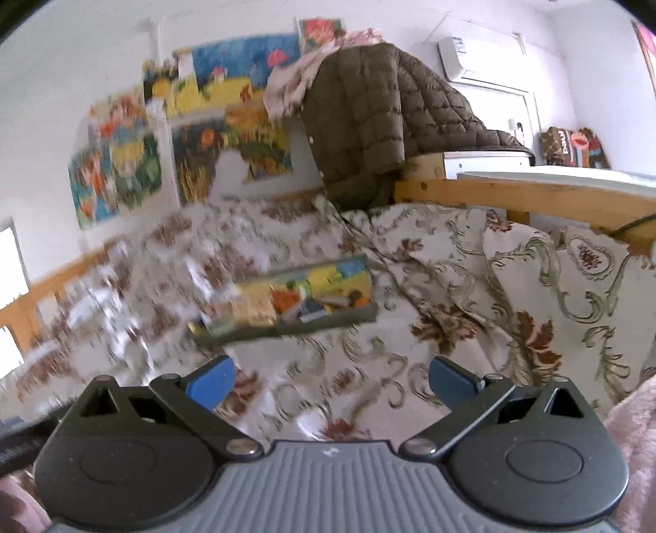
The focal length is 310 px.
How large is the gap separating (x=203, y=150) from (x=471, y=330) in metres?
1.28

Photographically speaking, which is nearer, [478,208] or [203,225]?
[478,208]

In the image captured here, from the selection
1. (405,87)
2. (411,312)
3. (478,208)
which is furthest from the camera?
(405,87)

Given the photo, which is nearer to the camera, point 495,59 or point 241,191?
point 241,191

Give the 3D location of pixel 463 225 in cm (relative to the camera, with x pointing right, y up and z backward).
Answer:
(27.6, 12.5, -58.9)

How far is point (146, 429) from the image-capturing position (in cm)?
5.5

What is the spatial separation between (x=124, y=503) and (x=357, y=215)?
94.2cm

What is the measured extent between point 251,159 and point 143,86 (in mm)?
677

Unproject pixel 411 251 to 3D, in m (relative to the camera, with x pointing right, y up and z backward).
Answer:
(0.155, 0.066, -0.583)

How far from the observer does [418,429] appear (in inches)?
10.60

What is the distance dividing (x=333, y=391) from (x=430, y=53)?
6.053 ft

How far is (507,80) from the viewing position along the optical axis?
1430mm

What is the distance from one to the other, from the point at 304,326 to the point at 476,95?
1.82 m

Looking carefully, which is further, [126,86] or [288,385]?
[126,86]

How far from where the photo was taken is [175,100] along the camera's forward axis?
1050mm

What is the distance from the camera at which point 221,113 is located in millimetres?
1141

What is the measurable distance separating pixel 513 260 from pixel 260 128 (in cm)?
121.6

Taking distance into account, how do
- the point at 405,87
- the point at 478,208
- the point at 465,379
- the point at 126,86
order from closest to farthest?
the point at 465,379
the point at 478,208
the point at 405,87
the point at 126,86

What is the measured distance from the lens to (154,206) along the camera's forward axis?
3.834ft

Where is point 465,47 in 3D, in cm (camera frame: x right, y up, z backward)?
(74.5, 133.2, -119.0)

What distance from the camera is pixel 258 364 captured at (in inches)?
17.59

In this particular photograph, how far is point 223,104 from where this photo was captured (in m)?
1.13

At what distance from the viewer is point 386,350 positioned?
1.389 ft
